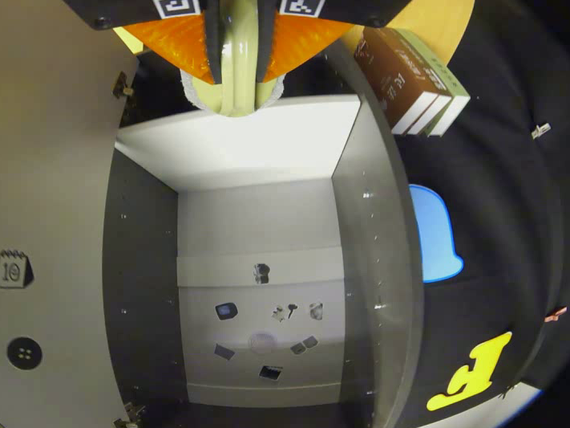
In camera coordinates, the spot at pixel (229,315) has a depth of 51 cm.
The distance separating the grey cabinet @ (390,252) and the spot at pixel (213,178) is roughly 38 cm.
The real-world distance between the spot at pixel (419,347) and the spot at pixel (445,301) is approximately 50 cm.
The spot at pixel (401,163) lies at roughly 25 cm from the camera.
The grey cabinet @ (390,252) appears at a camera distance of 28 cm.
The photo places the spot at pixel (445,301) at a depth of 58 cm.
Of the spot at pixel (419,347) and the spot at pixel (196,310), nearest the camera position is the spot at pixel (419,347).
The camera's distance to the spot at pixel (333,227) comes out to 54 cm.
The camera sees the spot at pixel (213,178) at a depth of 51 cm.
